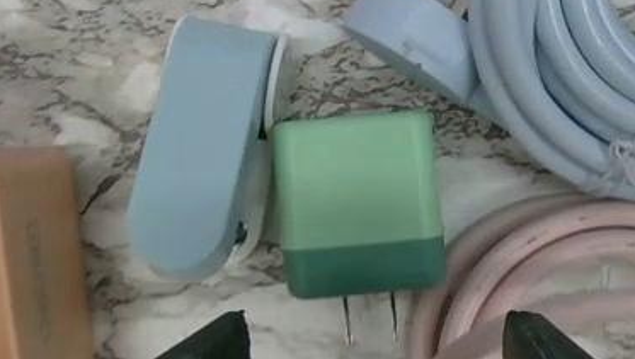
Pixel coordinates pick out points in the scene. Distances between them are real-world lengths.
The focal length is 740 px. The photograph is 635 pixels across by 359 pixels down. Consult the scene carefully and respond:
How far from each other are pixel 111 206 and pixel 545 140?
0.398ft

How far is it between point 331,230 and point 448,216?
1.60 inches

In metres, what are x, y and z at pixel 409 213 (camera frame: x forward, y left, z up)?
(0.182, -0.023, -0.009)

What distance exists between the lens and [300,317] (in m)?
0.21

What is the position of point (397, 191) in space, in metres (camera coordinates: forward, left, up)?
(0.182, -0.020, -0.003)

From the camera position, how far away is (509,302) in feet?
0.64

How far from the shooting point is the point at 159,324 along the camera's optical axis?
0.22m

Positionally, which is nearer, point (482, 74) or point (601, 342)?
point (482, 74)

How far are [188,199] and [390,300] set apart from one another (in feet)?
0.24

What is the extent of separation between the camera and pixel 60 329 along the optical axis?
7.88 inches

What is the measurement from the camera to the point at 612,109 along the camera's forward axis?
0.542ft

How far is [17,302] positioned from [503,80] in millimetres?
124

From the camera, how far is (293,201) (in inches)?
7.29

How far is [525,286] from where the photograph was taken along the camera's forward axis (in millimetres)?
194

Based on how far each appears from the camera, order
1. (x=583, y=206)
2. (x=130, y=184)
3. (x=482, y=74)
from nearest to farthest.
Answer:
(x=482, y=74), (x=583, y=206), (x=130, y=184)

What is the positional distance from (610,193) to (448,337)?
0.06 meters

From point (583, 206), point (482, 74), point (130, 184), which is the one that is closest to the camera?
point (482, 74)

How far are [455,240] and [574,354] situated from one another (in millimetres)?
96

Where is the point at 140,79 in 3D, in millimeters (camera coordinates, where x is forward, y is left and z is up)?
(211, 47, 27)

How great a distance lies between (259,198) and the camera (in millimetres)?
203

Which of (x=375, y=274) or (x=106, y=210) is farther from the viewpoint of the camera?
(x=106, y=210)

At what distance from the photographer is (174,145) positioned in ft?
0.55

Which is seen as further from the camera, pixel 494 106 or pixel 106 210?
pixel 106 210
